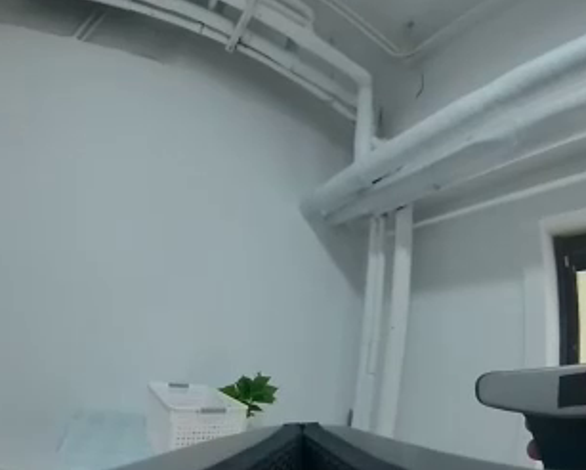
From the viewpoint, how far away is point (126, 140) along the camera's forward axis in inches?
52.73

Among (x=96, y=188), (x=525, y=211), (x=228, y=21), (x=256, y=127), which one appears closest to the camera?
(x=525, y=211)

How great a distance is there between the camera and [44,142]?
1.128 metres

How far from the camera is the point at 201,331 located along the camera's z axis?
127.6cm

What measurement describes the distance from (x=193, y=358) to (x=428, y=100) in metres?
1.931

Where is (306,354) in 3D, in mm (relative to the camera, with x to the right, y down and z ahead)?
(75, 667, 1514)

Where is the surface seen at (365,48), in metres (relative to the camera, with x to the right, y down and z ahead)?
(0.528, -1.405, 1.989)

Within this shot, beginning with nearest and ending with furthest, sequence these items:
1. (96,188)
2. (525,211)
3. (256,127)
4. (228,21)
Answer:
(525,211) < (96,188) < (228,21) < (256,127)

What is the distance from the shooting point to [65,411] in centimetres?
87.4

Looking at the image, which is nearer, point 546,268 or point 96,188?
point 546,268

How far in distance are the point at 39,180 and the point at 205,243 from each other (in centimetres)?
84.9

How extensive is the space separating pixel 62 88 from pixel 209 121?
2.683ft

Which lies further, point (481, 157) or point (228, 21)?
point (228, 21)

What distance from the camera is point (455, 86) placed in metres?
1.458

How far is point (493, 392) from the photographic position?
13.3 cm

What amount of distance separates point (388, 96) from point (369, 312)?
1517 millimetres

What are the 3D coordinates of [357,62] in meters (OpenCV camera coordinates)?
(0.488, -1.343, 2.083)

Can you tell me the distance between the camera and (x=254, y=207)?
1603 mm

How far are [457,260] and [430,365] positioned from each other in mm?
535

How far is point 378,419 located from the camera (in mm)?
1114

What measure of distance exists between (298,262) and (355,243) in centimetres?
49.0

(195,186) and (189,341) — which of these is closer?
(189,341)

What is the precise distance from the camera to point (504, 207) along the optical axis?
1159 mm
